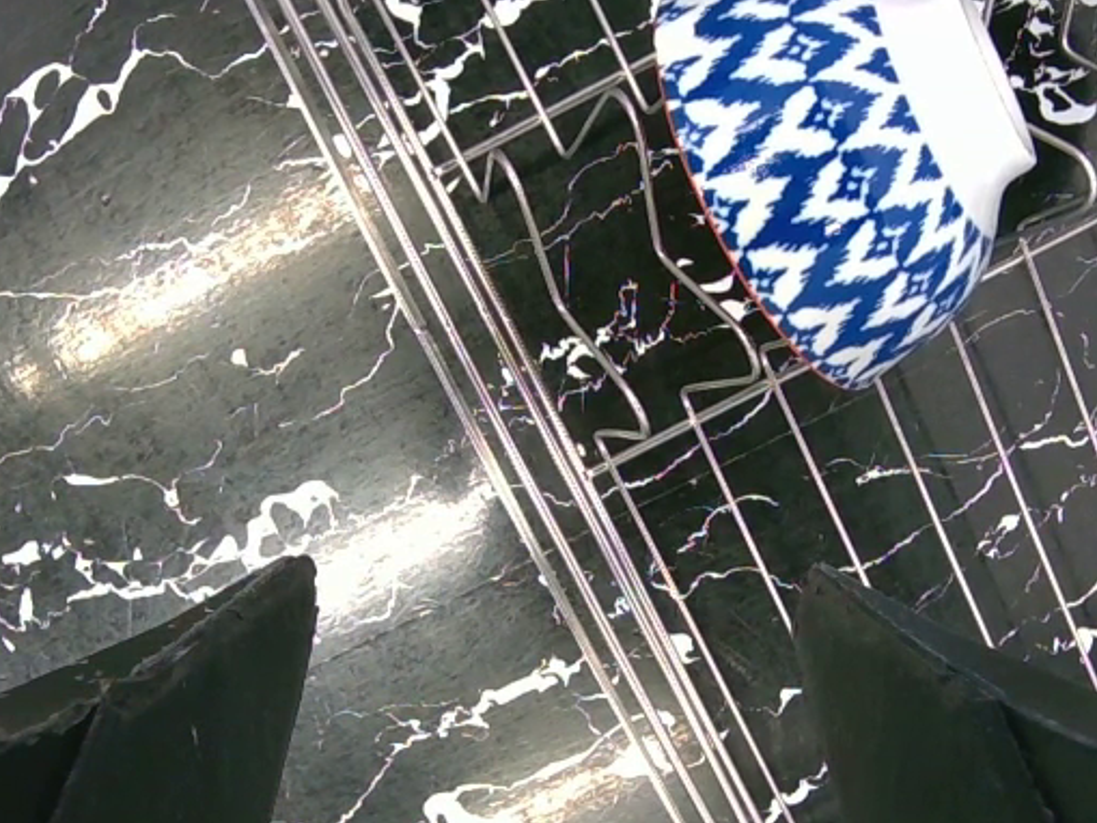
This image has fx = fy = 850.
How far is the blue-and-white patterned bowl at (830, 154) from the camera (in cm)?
19.0
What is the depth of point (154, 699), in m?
0.09
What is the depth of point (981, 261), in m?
0.20
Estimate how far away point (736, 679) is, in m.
0.32
